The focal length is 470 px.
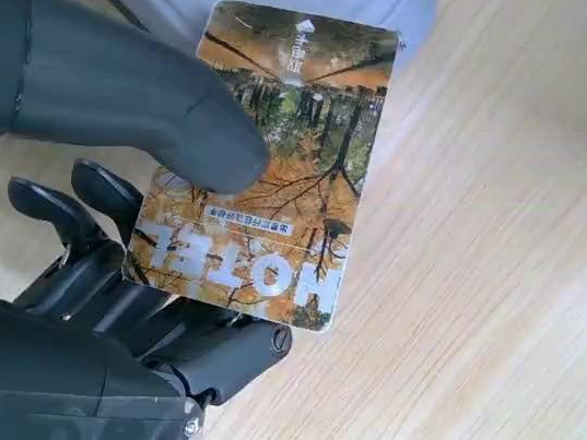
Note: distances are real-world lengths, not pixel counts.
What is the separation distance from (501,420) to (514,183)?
149 millimetres

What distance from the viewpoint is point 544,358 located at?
11.55 inches

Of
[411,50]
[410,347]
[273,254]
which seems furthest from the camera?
[410,347]

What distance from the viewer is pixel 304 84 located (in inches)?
4.91

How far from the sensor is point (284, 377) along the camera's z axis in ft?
0.71

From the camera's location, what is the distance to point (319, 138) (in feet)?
0.40

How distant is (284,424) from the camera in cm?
22.6

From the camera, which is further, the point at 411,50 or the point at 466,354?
the point at 466,354

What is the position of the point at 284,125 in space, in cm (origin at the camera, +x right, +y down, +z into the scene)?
(-0.3, -2.4, 12.3)

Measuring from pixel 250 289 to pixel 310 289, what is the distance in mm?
15

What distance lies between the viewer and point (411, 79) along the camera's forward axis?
204 mm

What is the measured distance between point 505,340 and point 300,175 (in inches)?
8.22

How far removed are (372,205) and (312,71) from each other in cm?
9.8

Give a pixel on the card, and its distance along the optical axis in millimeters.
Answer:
(281,180), 121 millimeters

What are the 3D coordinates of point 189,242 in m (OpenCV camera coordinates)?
(-0.027, 0.006, 0.122)

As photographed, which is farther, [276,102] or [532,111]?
[532,111]

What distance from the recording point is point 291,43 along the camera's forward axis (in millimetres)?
127

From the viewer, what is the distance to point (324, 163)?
121mm
